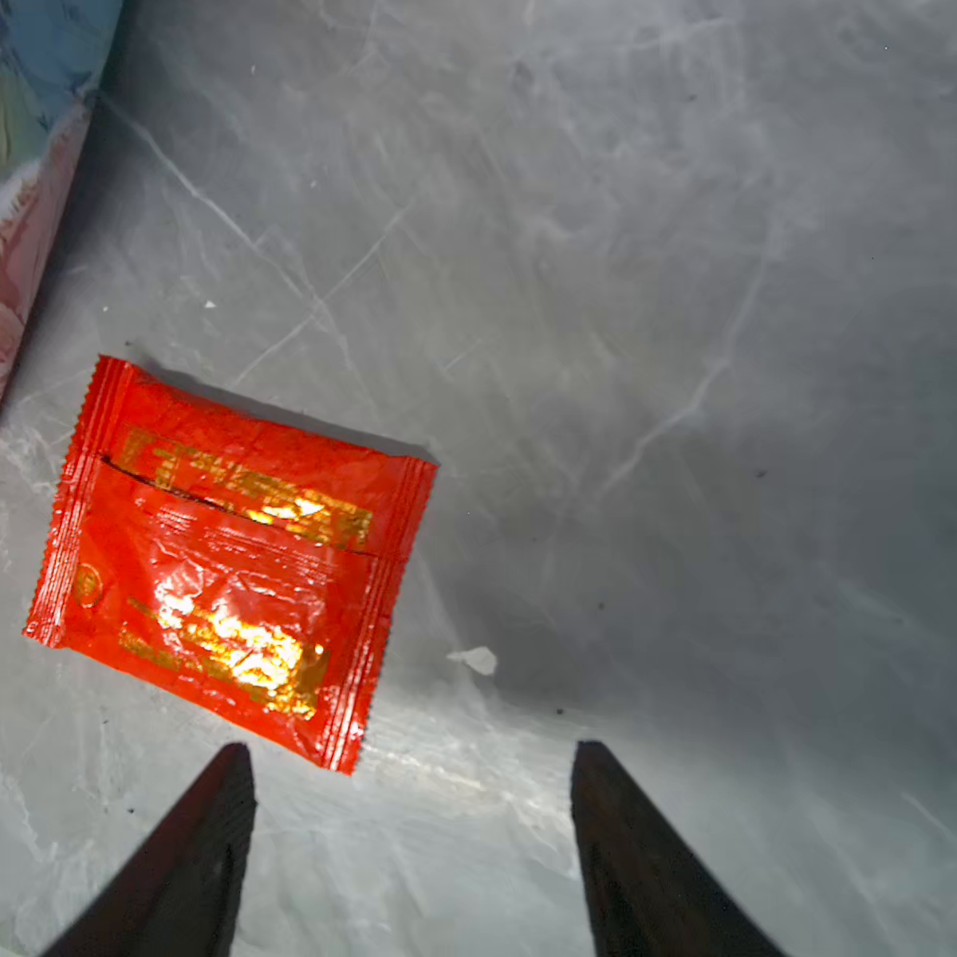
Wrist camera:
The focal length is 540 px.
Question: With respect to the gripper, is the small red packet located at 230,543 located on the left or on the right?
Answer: Left

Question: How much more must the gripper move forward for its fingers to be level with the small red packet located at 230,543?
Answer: ~62 mm

